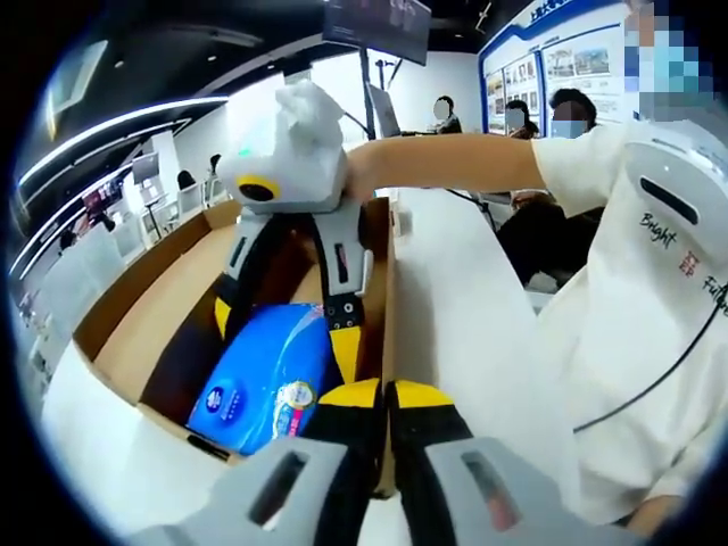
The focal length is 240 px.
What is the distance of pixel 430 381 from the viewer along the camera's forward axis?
0.190 meters

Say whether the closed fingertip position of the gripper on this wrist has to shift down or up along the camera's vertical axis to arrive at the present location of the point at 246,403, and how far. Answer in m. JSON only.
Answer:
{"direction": "down", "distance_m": 0.027}

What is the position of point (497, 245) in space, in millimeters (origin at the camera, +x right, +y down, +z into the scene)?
(195, -53, 360)

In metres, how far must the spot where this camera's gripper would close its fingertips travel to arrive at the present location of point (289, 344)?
0.064

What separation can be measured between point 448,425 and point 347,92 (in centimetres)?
490.5

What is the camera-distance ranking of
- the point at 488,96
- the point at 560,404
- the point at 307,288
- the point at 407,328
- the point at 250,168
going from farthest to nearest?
the point at 488,96
the point at 307,288
the point at 407,328
the point at 560,404
the point at 250,168

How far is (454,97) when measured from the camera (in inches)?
125.34

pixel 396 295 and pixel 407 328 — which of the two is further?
pixel 396 295

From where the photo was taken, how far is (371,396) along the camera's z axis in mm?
93

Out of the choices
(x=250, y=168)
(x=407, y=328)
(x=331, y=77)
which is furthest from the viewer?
(x=331, y=77)

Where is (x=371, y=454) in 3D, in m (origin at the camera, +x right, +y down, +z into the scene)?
(-0.003, 0.060, 0.065)

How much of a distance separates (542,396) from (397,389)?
153 millimetres

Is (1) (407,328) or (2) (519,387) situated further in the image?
(1) (407,328)

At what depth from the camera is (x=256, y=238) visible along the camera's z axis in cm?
16.5

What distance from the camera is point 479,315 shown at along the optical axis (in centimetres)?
24.4

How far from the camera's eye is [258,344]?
0.151m

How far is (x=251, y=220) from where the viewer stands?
0.547 feet

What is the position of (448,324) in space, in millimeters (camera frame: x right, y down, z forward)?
(72, 50, 240)

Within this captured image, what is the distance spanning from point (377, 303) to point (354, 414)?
7.18 inches

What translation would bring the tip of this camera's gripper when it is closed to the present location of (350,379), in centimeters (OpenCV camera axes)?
(-1.6, 1.4, 1.6)

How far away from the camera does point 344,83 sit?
10.968 feet

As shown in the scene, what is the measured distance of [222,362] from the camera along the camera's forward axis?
140 mm

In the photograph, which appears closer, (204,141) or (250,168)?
(250,168)

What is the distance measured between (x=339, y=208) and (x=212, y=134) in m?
5.833

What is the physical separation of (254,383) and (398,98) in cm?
446.0

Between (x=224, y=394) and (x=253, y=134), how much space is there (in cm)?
15.4

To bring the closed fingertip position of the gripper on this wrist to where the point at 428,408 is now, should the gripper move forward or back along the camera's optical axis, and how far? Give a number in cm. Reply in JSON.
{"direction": "back", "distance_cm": 4.2}
